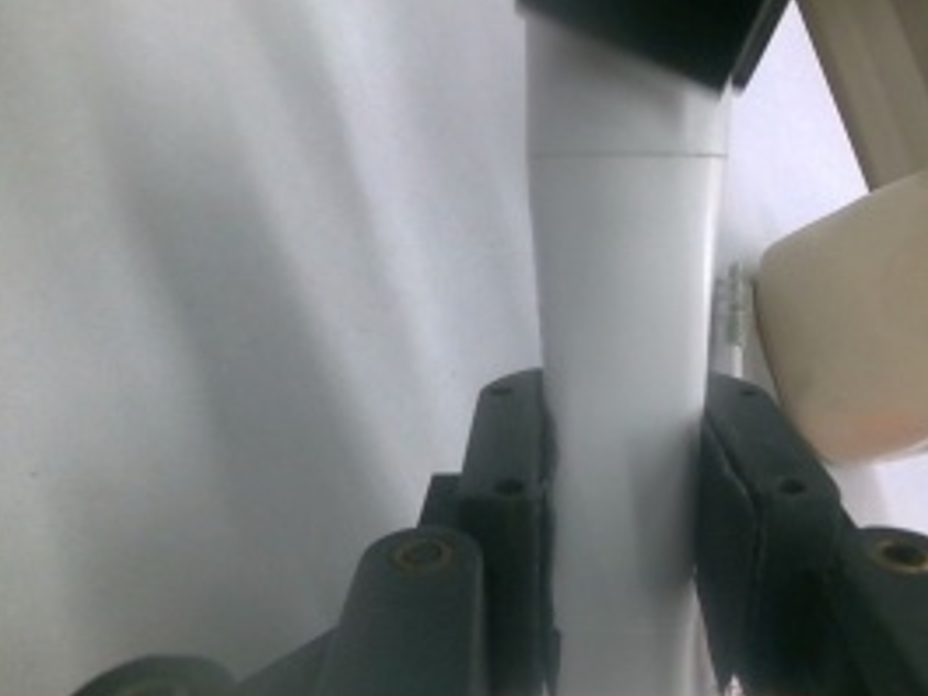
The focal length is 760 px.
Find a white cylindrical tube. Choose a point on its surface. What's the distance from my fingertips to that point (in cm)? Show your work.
Where the fingertips would meet: at (612, 431), depth ~ 11.2 cm
White cylindrical tube: at (628, 124), depth ~ 7.7 cm
Forward = object depth - fingertip depth = 7.7 - 11.2 = -3.5 cm
Right of the fingertips ~ -0.1 cm
Down from the fingertips ~ -3.3 cm
Total distance = sqrt(forward**2 + right**2 + down**2) = sqrt((-3.5)**2 + (-0.1)**2 + (-3.3)**2) = 4.8 cm
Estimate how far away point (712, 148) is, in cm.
7.9
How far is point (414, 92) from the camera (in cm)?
17.3
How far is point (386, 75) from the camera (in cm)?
16.8
